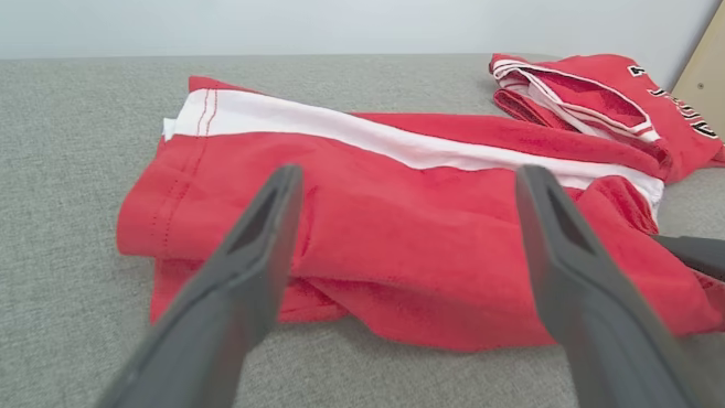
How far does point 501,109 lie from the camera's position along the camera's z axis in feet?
1.388

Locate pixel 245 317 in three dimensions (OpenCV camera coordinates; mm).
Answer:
(-16, 16, 79)

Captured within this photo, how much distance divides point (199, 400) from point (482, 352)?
186 millimetres

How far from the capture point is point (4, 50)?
0.452 meters

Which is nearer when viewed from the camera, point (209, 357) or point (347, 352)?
point (209, 357)

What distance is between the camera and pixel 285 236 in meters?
0.092

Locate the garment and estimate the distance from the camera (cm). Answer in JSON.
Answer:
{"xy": [404, 242], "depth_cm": 20.7}

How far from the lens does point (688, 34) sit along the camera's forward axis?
1018 millimetres

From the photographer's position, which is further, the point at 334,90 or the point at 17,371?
the point at 334,90

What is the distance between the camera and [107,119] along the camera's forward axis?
0.973 ft

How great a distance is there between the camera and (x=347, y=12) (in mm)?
603

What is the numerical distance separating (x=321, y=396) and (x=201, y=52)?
0.436 metres

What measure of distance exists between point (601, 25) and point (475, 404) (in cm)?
83.7

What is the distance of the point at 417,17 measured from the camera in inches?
25.94

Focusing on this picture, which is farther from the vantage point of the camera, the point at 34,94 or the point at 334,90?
the point at 334,90

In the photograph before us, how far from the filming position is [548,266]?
8.0 centimetres

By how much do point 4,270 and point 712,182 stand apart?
0.493 meters

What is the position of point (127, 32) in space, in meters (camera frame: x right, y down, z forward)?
(-0.218, -0.161, 0.496)
